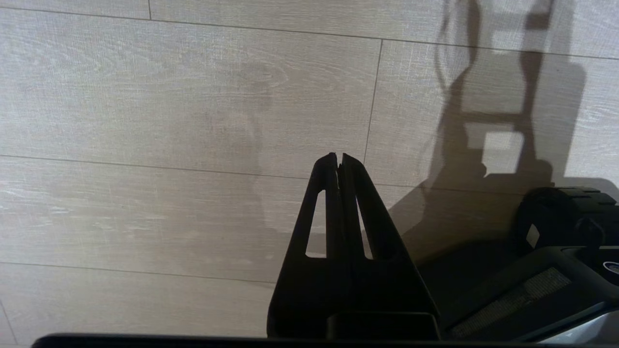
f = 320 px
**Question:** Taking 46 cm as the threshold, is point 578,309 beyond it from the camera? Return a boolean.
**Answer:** False

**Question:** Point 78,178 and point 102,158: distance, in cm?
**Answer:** 5.7

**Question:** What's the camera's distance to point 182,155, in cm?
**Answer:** 45.5

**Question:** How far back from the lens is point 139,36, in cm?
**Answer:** 39.4

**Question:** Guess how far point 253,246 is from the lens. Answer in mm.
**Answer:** 512

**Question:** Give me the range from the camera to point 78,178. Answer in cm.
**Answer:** 47.4

